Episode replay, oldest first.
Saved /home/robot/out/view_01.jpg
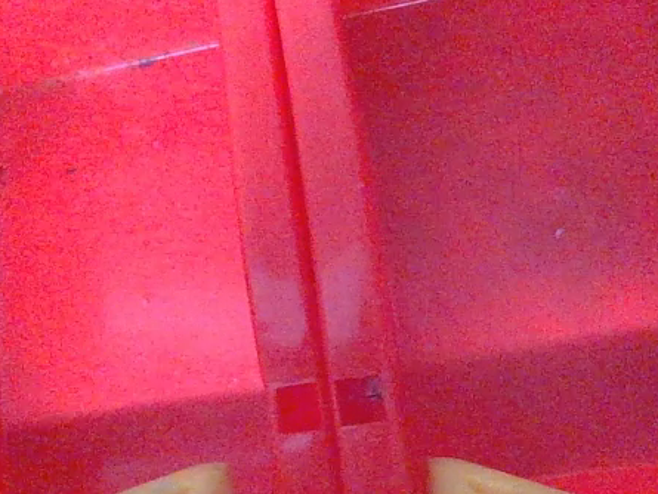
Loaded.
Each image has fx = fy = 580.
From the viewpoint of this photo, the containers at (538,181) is 16.3 cm away.
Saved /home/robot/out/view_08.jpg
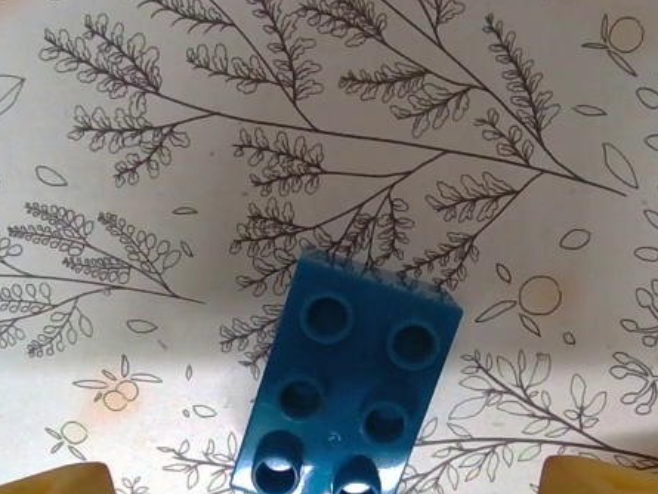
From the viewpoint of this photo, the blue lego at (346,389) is 11.1 cm away.
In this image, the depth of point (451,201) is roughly 12.2 cm.
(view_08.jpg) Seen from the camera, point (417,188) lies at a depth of 12.1 cm.
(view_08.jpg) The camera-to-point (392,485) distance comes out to 11.4 cm.
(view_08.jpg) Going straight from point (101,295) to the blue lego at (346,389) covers 5.8 cm.
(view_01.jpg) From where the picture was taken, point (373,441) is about 8.1 cm away.
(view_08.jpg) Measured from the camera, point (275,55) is 11.8 cm away.
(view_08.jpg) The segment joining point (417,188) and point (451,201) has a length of 0.8 cm.
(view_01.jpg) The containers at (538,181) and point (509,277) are 2.9 cm apart.
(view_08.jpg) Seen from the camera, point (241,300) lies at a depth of 12.5 cm.
